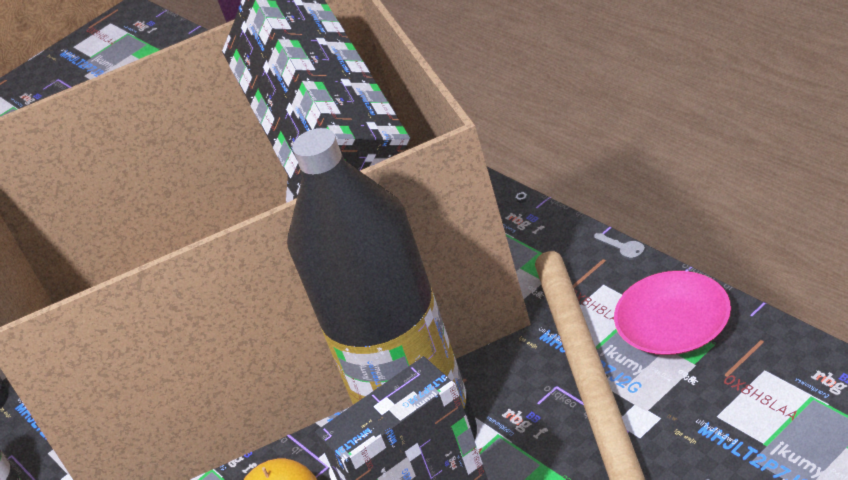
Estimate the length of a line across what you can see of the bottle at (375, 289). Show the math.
Real size ≈ 8.5 cm
Edges: (314, 311), (425, 273)
Apparent size = √((425 - 314)² + (311 - 273)²) = 117 px
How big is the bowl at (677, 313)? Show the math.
Real size ≈ 9.4 cm
Edges: (614, 313), (729, 313)
Apparent size = 729 - 614 = 115 px
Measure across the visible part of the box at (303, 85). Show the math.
Real size ≈ 10.1 cm
Edges: (254, 112), (359, 56)
Apparent size = √((359 - 254)² + (112 - 56)²) = 119 px
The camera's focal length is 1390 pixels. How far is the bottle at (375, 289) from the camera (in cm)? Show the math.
Depth = focal length × real size / apparent size = 1390 × 8.5 / 117 = 101.0 cm
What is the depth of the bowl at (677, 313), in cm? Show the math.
Depth = focal length × real size / apparent size = 1390 × 9.4 / 115 = 113.6 cm
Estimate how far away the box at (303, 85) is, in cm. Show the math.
Depth = focal length × real size / apparent size = 1390 × 10.1 / 119 = 118.0 cm
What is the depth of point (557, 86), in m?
2.80
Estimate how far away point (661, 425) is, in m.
1.09
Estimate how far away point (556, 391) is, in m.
1.14
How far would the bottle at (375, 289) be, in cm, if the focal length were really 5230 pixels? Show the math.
Depth = focal length × real size / apparent size = 5230 × 8.5 / 117 = 380.0 cm
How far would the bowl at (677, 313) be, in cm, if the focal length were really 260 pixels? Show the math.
Depth = focal length × real size / apparent size = 260 × 9.4 / 115 = 21.3 cm
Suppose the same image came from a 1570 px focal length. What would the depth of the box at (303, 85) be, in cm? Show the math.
Depth = focal length × real size / apparent size = 1570 × 10.1 / 119 = 133.3 cm
